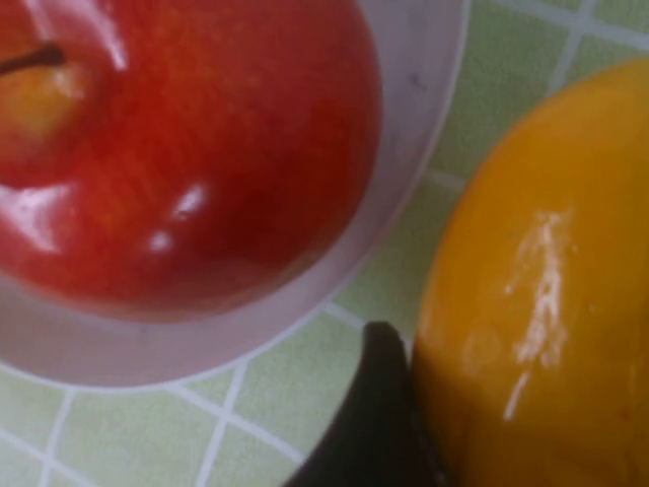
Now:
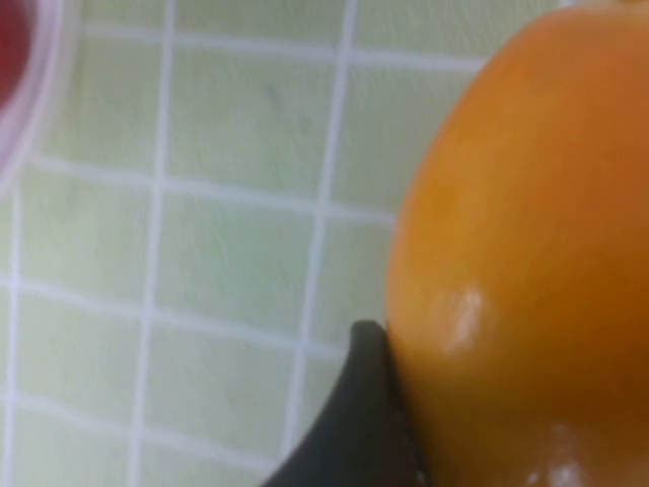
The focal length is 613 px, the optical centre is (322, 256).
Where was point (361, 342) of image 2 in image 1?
on the gripper
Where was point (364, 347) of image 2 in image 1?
on the gripper
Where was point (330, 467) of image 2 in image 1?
on the gripper
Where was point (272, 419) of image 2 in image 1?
out of view
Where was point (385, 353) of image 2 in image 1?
on the gripper
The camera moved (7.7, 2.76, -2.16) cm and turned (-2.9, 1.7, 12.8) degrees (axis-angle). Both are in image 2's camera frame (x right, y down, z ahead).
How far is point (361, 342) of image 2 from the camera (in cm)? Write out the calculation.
Match in image 1: it moves with the camera, so can't triangulate
Estimated depth ≈ 10.7 cm
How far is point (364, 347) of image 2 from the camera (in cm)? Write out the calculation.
Match in image 1: it moves with the camera, so can't triangulate
Estimated depth ≈ 10.4 cm
